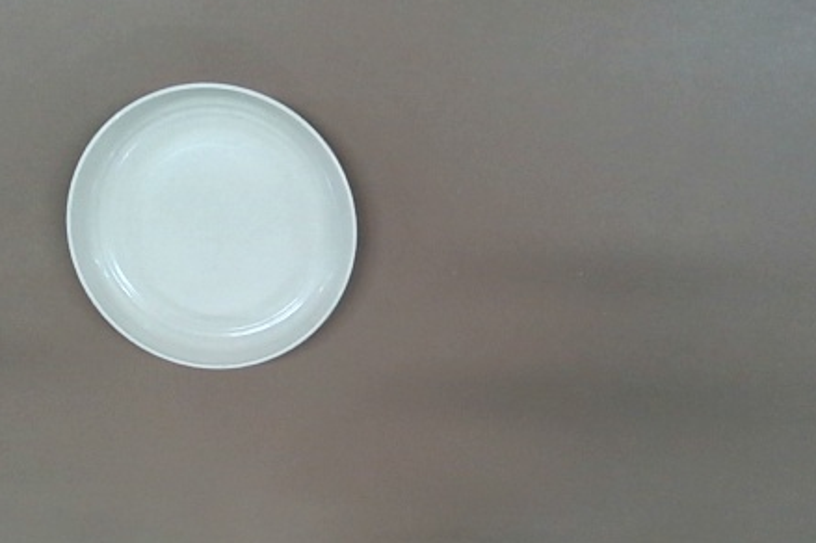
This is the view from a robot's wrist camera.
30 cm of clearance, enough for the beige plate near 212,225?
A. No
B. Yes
B.
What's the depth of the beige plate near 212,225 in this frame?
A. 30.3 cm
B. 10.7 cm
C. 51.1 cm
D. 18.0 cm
C.
